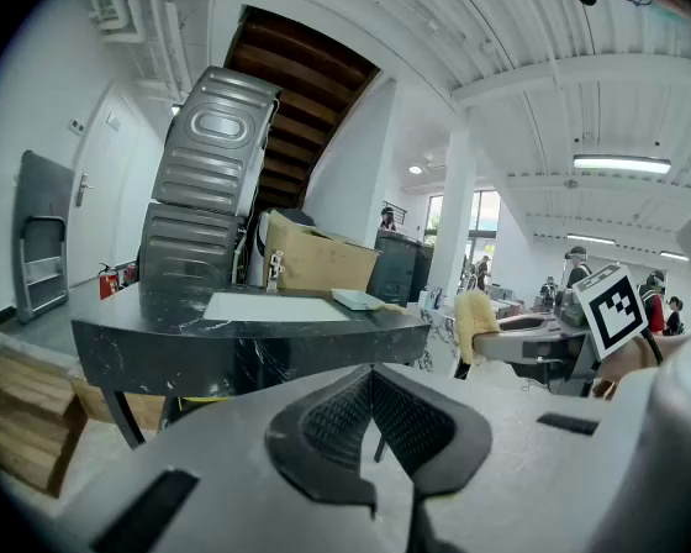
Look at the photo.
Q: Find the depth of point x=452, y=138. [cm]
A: 158.7 cm
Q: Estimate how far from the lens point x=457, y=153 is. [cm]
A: 154.1 cm
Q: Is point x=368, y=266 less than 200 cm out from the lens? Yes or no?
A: yes
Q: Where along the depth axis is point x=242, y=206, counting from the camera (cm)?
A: 97.3 cm
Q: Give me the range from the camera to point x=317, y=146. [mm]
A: 1935 mm
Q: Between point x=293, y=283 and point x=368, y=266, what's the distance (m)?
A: 0.430 m
